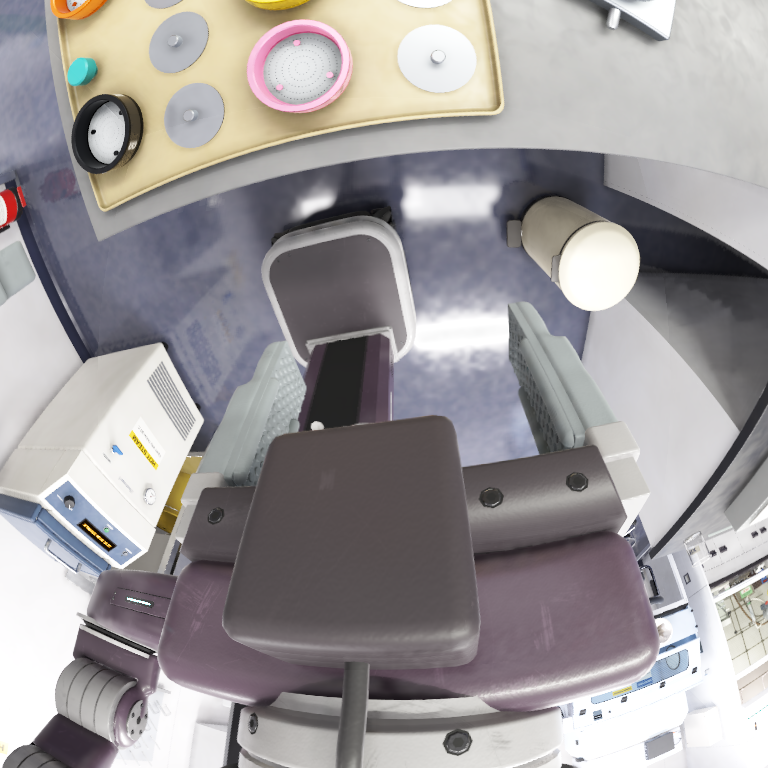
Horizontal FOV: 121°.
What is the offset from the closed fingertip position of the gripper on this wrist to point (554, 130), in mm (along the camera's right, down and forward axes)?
(160, -232, 112)

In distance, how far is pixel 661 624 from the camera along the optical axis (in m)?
1.763

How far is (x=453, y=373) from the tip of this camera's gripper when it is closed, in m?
1.333

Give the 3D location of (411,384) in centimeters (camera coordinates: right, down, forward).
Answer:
(11.3, 0.2, 150.3)

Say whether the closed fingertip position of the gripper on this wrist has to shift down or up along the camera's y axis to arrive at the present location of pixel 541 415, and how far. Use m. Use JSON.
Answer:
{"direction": "down", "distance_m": 0.026}

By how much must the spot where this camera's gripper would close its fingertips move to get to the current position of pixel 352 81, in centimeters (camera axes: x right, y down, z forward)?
(-3.5, -25.8, 9.2)

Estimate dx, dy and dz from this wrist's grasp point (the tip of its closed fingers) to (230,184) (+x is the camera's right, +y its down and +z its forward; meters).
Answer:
(-0.165, -0.190, 0.157)

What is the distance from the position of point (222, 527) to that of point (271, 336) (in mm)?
1376

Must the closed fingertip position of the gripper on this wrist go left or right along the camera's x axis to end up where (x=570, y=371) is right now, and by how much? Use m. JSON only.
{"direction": "right", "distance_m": 0.050}

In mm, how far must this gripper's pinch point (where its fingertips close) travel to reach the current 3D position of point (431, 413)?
1468

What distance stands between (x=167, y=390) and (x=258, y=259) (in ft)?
2.211

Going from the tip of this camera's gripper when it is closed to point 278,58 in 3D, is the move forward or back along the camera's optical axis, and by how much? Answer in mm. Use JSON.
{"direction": "forward", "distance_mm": 68}

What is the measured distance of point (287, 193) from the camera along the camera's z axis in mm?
1025

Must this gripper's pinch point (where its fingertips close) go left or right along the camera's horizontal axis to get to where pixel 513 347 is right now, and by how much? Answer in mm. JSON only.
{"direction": "right", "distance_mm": 46}

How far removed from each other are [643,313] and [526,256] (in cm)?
44.1

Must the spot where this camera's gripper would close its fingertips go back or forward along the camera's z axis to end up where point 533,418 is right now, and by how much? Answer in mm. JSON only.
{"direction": "back", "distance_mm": 36}

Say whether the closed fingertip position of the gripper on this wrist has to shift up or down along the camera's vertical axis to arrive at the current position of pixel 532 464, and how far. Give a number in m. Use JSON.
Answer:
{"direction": "down", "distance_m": 0.032}

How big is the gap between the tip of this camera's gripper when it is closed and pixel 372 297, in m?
0.867

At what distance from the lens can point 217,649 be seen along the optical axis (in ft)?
0.160

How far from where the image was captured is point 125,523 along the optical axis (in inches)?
38.64
